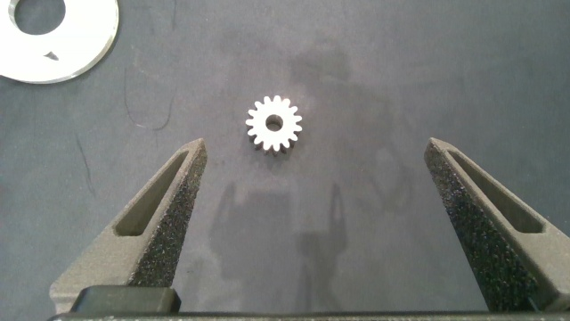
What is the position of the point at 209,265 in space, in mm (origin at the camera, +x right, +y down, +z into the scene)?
(-74, 97, 269)

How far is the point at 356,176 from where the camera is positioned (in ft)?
0.950

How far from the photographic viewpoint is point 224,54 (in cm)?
29.1

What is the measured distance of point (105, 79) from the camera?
0.913 feet

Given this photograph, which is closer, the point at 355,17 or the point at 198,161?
the point at 198,161

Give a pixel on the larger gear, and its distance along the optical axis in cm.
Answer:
(273,124), 27.8 cm

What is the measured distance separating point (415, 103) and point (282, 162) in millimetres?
153

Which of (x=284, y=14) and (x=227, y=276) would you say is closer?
(x=227, y=276)

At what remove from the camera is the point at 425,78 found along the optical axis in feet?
1.009

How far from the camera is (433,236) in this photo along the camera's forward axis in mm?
290

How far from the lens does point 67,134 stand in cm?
27.0

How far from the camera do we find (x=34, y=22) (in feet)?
0.917

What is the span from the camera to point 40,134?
10.55 inches

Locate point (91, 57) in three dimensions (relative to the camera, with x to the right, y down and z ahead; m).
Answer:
(-0.188, -0.098, 0.273)

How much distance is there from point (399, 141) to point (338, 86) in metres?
0.084

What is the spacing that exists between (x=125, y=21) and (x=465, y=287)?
1.416 ft

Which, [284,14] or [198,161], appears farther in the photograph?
[284,14]

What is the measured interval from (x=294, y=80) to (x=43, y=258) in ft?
0.932
